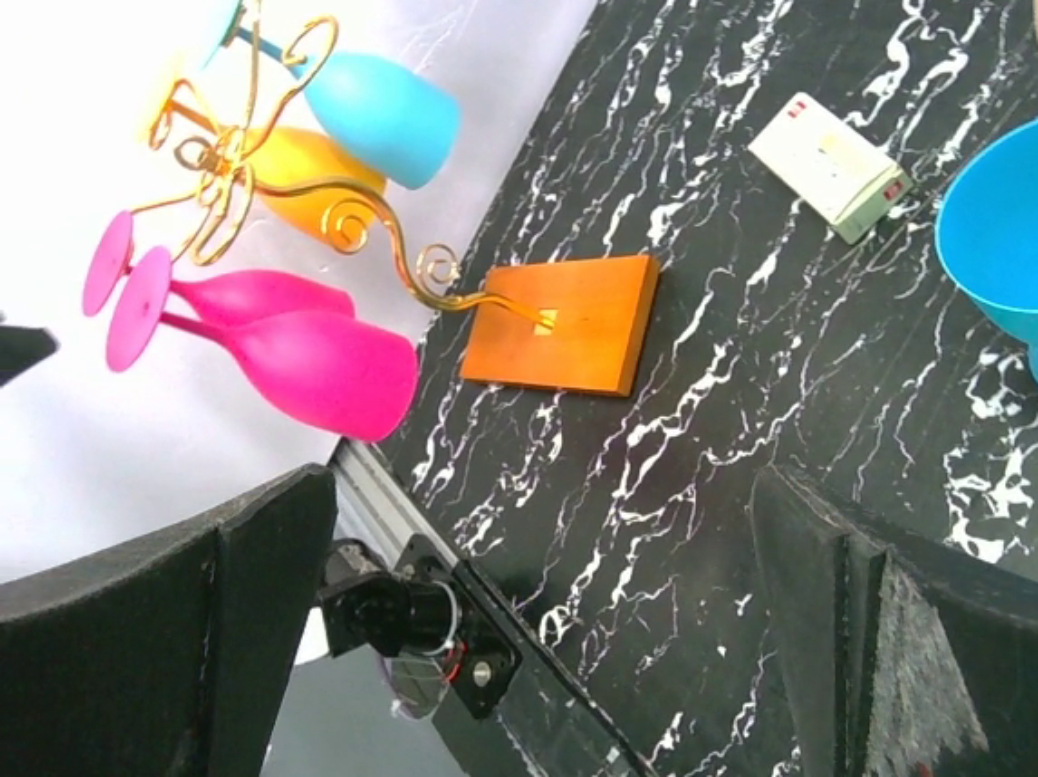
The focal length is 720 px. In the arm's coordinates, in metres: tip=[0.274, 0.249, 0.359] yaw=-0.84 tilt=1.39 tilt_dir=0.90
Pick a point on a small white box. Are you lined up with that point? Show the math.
Small white box: pixel (810, 149)
Going straight down, the gripper lands at: (977, 628)
Gap right in the image ≈ -0.022 m
Gap up in the image ≈ 0.320 m
Image right, in the arm's axes = (cos(yaw), sin(yaw)) = (cos(-0.84), sin(-0.84)) = (0.667, -0.745)
Image up, in the arm's axes = (-sin(yaw), cos(yaw)) = (0.745, 0.667)
Move = gap right × image right + gap up × image up = -0.022 × (0.667, -0.745) + 0.320 × (0.745, 0.667) = (0.224, 0.230) m
Target = tip + move = (0.274, 0.249) + (0.224, 0.230) = (0.498, 0.479) m
Length of the move = √(0.224² + 0.230²) = 0.321 m
Lined up (within 0.02 m)? 0.321 ≥ 0.02, so no
